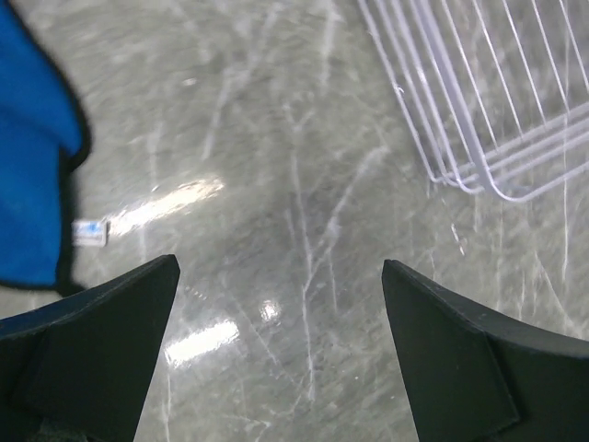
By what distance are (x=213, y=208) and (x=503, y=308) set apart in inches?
12.22

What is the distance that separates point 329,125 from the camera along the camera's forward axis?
332 mm

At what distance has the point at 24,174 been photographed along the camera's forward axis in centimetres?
26.9

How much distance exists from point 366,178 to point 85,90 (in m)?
0.255

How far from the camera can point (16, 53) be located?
277 mm

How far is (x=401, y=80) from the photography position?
341 mm

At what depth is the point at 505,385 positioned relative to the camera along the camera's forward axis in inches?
2.47

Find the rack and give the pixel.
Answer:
[465, 180]

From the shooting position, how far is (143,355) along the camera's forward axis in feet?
0.384

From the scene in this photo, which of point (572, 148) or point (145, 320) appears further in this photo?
point (572, 148)

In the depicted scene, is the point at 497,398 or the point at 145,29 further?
the point at 145,29

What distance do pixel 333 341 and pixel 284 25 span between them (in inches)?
11.56

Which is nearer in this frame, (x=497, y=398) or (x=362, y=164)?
(x=497, y=398)

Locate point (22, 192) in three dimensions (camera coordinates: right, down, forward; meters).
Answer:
(-0.206, -0.023, 0.271)

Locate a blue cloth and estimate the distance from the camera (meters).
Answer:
[32, 157], 0.271 meters

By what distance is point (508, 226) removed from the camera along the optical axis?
0.367 meters

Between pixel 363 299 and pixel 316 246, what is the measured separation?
0.229ft

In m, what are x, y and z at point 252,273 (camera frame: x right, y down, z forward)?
(-0.037, 0.045, 0.326)

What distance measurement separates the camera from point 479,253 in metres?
0.363
